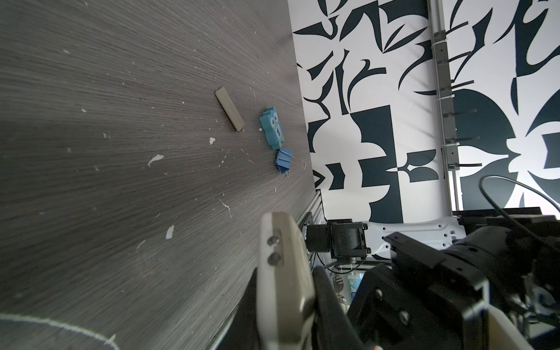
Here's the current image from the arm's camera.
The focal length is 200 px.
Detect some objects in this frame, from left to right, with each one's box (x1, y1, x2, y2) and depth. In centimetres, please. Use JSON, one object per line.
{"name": "beige rectangular block", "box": [215, 87, 244, 132], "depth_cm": 26.7}
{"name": "blue plastic block", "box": [260, 107, 284, 150], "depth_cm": 36.5}
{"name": "blue plastic block", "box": [275, 148, 293, 174], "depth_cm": 41.2}

